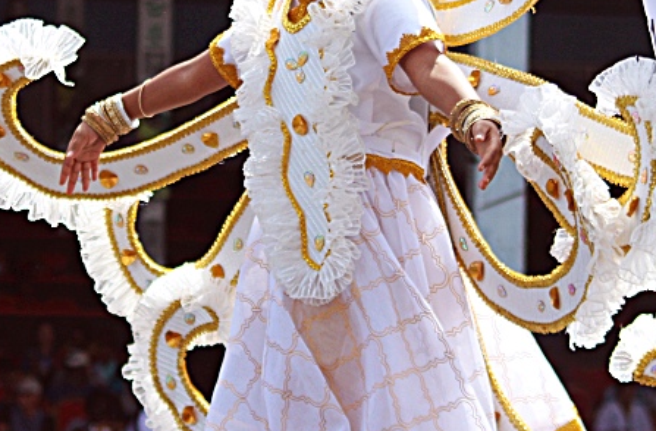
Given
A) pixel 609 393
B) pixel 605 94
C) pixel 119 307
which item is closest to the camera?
pixel 605 94

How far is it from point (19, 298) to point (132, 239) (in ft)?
34.7

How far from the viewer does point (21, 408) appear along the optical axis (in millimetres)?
10321

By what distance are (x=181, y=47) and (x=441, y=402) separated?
15707 millimetres

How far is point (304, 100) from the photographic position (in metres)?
3.52

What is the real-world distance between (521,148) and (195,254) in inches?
481

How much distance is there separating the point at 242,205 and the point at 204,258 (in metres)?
0.18

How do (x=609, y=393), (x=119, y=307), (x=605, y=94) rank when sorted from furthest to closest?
(x=609, y=393)
(x=119, y=307)
(x=605, y=94)

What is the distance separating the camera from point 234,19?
384cm

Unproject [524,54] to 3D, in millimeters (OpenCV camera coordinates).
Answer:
(772, -632, 7121)

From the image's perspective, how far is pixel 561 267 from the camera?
353cm

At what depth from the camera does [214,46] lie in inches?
149

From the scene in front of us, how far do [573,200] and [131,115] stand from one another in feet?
3.23

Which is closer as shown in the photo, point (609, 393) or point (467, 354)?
point (467, 354)

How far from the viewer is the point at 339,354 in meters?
3.48

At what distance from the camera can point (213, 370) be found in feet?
37.8

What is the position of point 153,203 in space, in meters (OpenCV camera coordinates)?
(-1.10, -0.08, 11.37)

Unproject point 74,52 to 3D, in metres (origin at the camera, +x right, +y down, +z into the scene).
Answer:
(-0.54, -0.35, 3.82)

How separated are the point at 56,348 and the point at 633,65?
9916 mm

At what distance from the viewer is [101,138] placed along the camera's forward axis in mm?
3847

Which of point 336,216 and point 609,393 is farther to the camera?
point 609,393

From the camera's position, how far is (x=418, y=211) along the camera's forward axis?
3576mm
